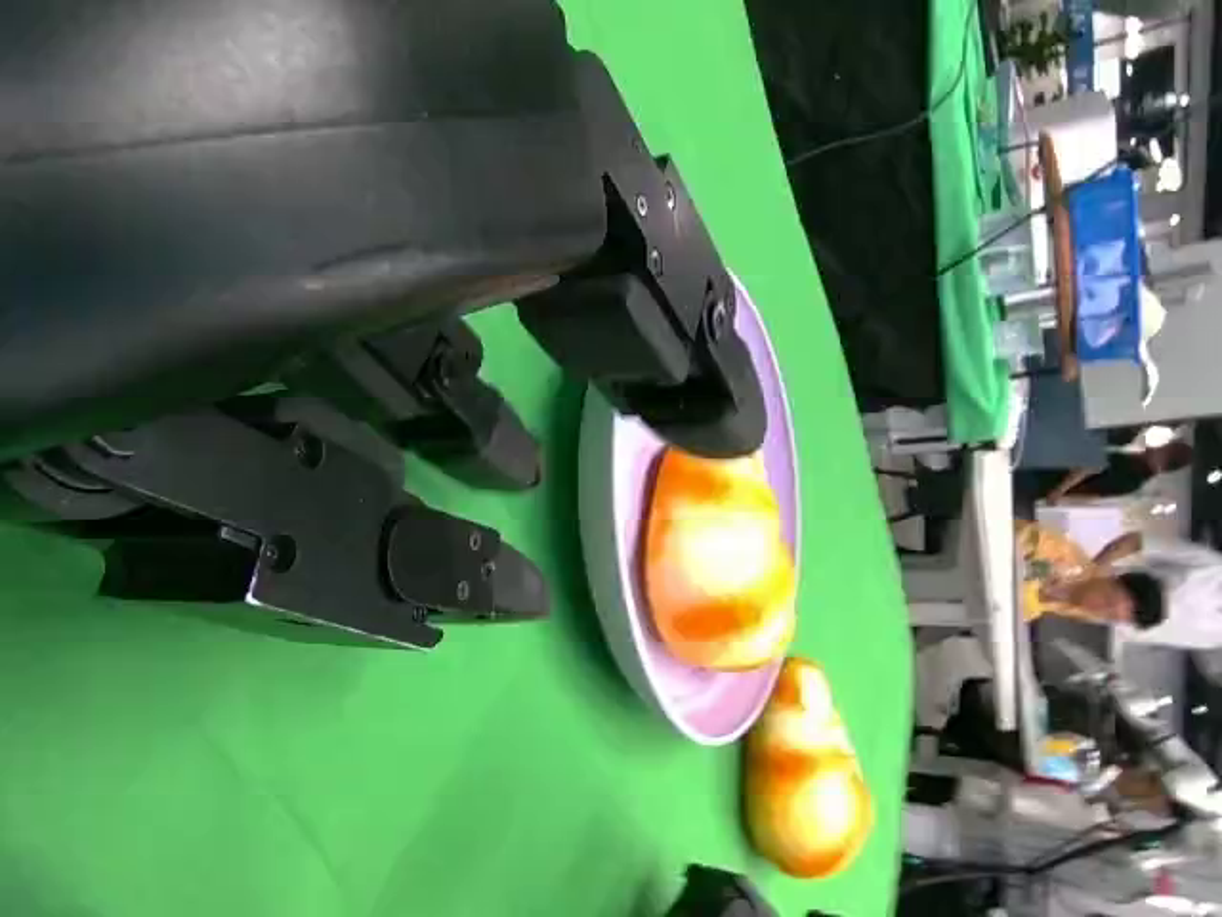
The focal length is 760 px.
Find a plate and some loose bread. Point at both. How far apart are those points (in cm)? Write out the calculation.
Plate: at (608, 575), depth ≈ 23.1 cm
Loose bread: at (806, 784), depth ≈ 34.6 cm
Gap across the image ≈ 14.5 cm
Depth gap = 34.6 − 23.1 = 11.5 cm
Total distance = √(gap across the image² + depth gap²) = √(14.5² + 11.5²) = 18.5 cm
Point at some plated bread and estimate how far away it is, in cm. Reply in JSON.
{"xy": [716, 554], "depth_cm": 27.1}
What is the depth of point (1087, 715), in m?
2.589
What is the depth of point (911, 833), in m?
2.451
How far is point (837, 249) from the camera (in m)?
0.919
